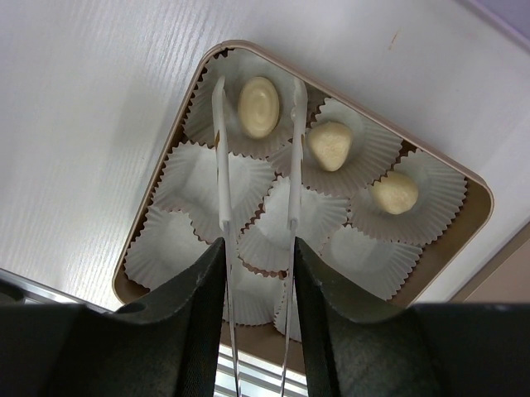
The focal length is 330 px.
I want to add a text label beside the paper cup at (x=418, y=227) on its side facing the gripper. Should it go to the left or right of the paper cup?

Left

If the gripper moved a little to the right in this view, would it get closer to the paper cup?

Yes

